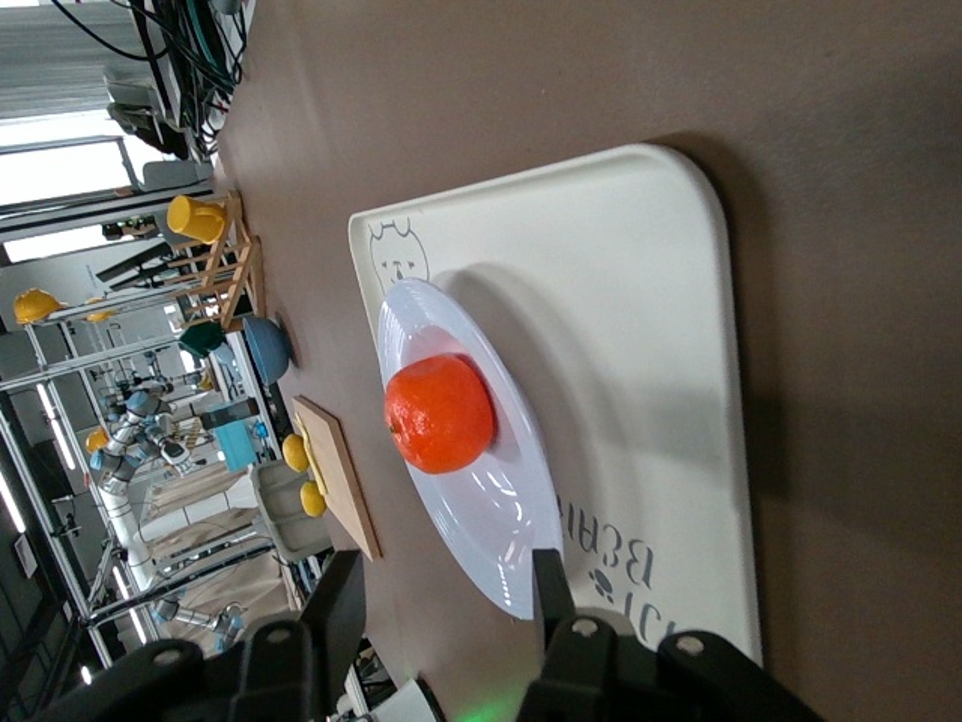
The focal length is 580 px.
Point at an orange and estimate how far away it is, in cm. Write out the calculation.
Pixel: (439, 414)
Opposite edges: (418, 361), (462, 467)
Size in the image = √((462 − 418)² + (467 − 361)²) = 115 px
Actual size ≈ 7.0 cm
Depth = focal length × actual size / size in the image = 580 × 7.0 / 115 = 35.3 cm
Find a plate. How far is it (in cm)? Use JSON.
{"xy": [492, 510], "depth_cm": 42.9}
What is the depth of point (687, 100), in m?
0.187
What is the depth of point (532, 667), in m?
0.477
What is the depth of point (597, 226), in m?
0.237
